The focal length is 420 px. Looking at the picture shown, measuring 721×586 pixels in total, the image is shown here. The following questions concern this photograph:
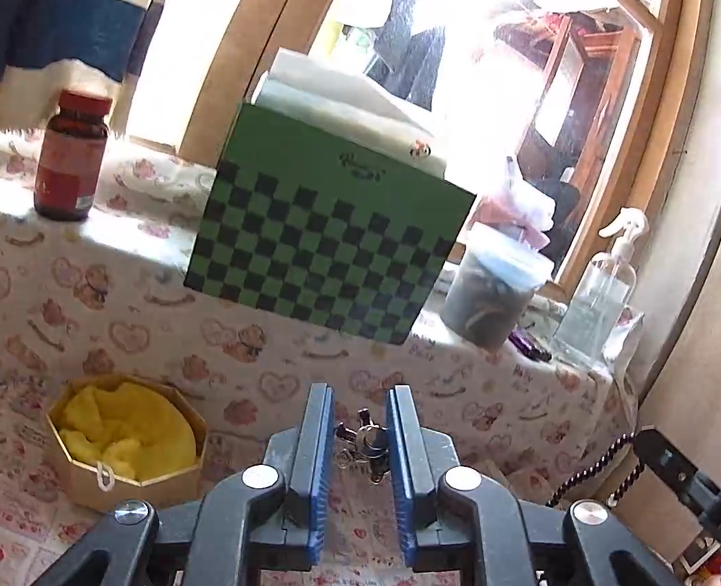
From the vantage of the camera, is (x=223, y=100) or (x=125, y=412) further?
(x=223, y=100)

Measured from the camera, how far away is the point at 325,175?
0.859 feet

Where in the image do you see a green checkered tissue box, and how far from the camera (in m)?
(330,234), 0.280 m

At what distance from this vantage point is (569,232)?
675mm

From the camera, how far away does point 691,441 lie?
39.2 cm

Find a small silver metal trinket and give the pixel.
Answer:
(364, 441)

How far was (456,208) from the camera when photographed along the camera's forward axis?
0.958ft

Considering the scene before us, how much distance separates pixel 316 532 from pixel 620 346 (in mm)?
543

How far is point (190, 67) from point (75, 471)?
0.404 metres

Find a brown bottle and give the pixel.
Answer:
(72, 159)

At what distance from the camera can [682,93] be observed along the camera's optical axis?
46.4 centimetres

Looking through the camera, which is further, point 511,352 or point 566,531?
point 511,352

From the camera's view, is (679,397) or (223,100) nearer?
(223,100)

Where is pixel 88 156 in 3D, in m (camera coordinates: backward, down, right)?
(-0.266, -0.105, -0.211)

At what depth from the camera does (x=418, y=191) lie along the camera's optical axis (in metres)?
0.280

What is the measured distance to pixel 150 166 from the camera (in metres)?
0.362

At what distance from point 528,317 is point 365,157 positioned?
37.0 cm

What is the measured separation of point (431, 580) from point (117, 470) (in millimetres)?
248

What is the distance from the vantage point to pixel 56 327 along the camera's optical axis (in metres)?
0.284

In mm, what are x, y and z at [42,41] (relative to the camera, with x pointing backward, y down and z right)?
(-181, -165, -209)
